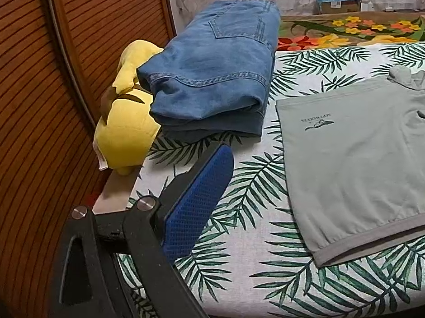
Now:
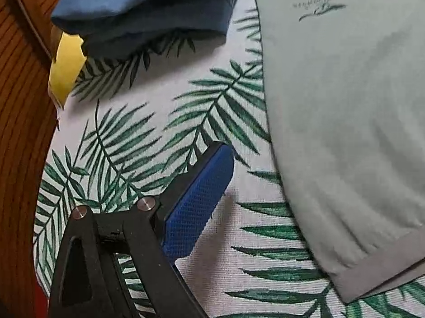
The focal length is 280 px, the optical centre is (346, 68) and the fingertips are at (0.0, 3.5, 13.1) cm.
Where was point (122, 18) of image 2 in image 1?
[197, 120]
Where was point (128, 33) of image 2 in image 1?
[199, 128]
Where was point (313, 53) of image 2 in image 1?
[313, 150]
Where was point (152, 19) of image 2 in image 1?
[214, 122]
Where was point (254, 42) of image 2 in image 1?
[278, 142]
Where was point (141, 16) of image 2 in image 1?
[210, 120]
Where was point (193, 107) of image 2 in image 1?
[243, 176]
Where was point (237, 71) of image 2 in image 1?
[268, 158]
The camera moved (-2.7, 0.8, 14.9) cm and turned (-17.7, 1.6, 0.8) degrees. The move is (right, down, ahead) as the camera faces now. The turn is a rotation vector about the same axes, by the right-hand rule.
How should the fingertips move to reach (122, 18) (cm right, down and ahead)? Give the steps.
Match in image 1: (197, 120)
Lens distortion: too large to triangulate
Depth ≈ 14.9 cm
Right of the camera ≈ -16.0 cm
Down from the camera ≈ -3.6 cm
Offset = (right, down, depth) − fingertips = (-16.0, -3.6, 14.9) − (0.0, 3.5, 13.1) = (-16.0, -7.1, 1.8) cm
If I closed now, would that point be between the fingertips? no
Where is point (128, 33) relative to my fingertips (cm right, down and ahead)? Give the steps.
Match in image 1: (199, 128)
Lens distortion: too large to triangulate
Depth ≈ 15.9 cm
Right of the camera ≈ -16.2 cm
Down from the camera ≈ -2.6 cm
Offset = (right, down, depth) − fingertips = (-16.2, -2.6, 15.9) − (0.0, 3.5, 13.1) = (-16.2, -6.1, 2.8) cm
If I closed now, would that point be between the fingertips? no
